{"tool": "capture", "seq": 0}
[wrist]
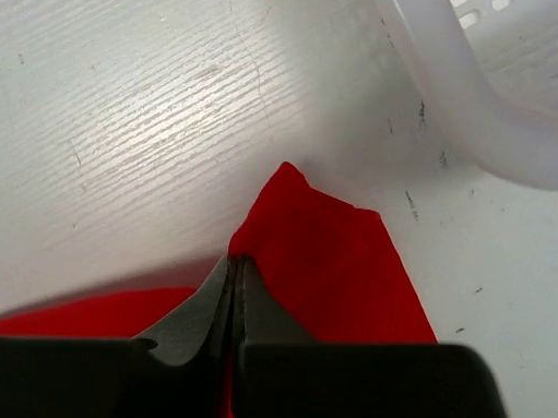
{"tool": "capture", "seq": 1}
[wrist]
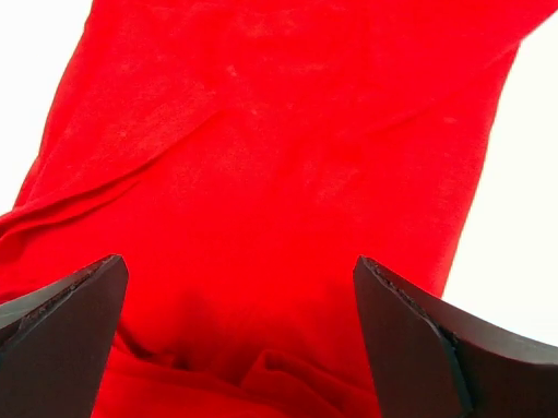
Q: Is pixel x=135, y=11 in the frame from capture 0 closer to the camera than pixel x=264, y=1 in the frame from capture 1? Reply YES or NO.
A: YES.
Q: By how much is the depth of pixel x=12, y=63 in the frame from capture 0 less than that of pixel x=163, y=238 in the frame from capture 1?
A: 4cm.
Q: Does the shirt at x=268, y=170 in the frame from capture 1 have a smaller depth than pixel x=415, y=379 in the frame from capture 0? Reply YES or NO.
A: NO.
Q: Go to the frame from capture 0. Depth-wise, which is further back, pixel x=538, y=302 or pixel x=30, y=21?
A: Pixel x=538, y=302.
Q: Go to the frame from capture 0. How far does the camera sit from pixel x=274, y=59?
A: About 19cm.
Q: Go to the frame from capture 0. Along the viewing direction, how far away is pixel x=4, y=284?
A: About 20cm.
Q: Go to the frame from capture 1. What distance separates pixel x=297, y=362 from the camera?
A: About 20cm.
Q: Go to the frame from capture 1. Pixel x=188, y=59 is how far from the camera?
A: About 23cm.
